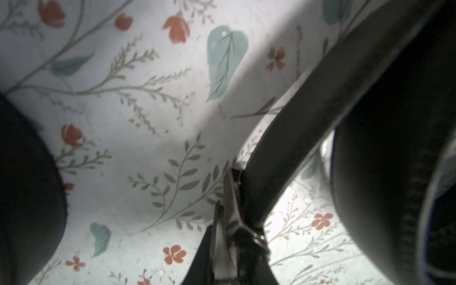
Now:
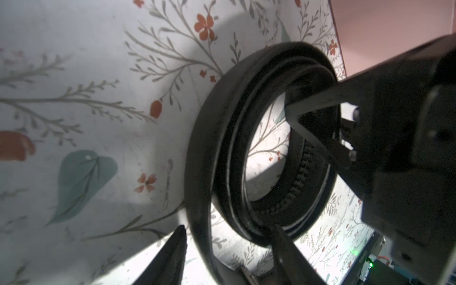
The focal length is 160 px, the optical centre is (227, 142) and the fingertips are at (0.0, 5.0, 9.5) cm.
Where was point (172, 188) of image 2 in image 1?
[303, 64]
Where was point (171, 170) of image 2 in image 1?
[301, 40]
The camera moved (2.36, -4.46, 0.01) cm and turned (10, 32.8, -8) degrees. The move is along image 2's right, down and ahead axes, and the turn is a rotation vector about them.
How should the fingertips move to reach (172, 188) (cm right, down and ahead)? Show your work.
Match in image 1: (303, 64)
Lens distortion: small
Without the rotation = (303, 64) rotated by (-10, -32.8, 8) degrees = (212, 106)
Shift in y = 106 - 188 = -82 px
Pixels from centre = 106 - 142 = -36 px
Depth = (focal length * move down - pixels from centre * move ahead) / shift = (160 * (-4.46) - (-36) * 0.01) / (-82) = (-713.6 - (-0.36)) / (-82) = -713.24 / (-82) = 8.7 cm
Right of the camera = (x - centre x) * depth / focal length = (172 - 227) * 8.7 / 160 = -3.0 cm
Down from the camera = (y - centre y) * depth / focal length = (188 - 142) * 8.7 / 160 = 2.5 cm
Offset = (right, down, depth) - fingertips = (-3.0, 2.5, 8.7) - (0.0, 5.0, 9.5) = (-3.0, -2.5, -0.8) cm
Between the fingers? no
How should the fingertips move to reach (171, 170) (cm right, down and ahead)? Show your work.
Match in image 1: (301, 40)
Lens distortion: small
Without the rotation = (301, 40) rotated by (-10, -32.8, 8) degrees = (212, 87)
Shift in y = 87 - 170 = -83 px
Pixels from centre = 87 - 142 = -55 px
Depth = (focal length * move down - pixels from centre * move ahead) / shift = (160 * (-4.46) - (-55) * 0.01) / (-83) = (-713.6 - (-0.55)) / (-83) = -713.05 / (-83) = 8.6 cm
Right of the camera = (x - centre x) * depth / focal length = (171 - 227) * 8.6 / 160 = -3.0 cm
Down from the camera = (y - centre y) * depth / focal length = (170 - 142) * 8.6 / 160 = 1.5 cm
Offset = (right, down, depth) - fingertips = (-3.0, 1.5, 8.6) - (0.0, 5.0, 9.5) = (-3.0, -3.5, -0.9) cm
Between the fingers? no
